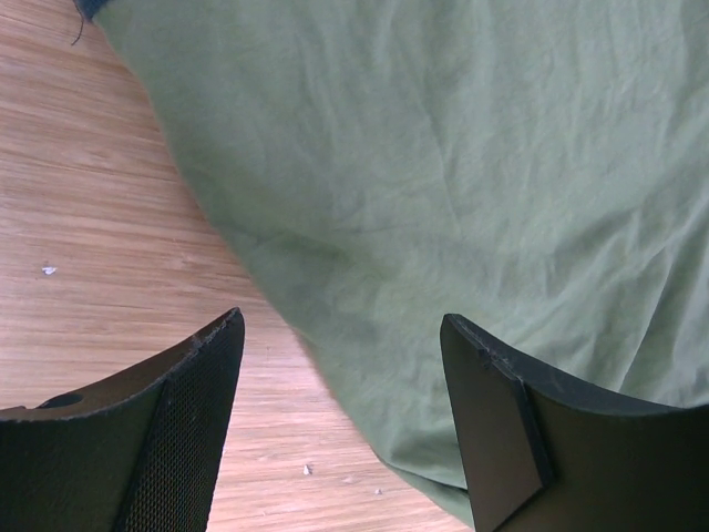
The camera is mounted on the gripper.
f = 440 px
Estimate the extra distance from the camera to the point at (678, 280) compared with the point at (27, 151). [centimeters] Number only. Answer: 15.3
dist the point at (346, 251) to the point at (659, 320) in centimeters? Number only. Answer: 23.7
Which has the larger distance to the camera, the point at (16, 324) or the point at (632, 100)? Answer: point at (632, 100)
Give the 3D distance separating the point at (678, 280) and the point at (16, 324). [centimeters] Number only. Answer: 36.6
Tell me the distance between the camera and the point at (581, 467). [centimeters] Number only. Answer: 6.2
Along the viewing direction, how far away is the point at (659, 320) in centimeters? Number only. Answer: 29.2
What's the distance between the point at (27, 151) and the point at (581, 467) in centimeters? Number only. Answer: 17.2
Quick one: depth of the point at (346, 251) in centimeters? Number only. Answer: 19.1
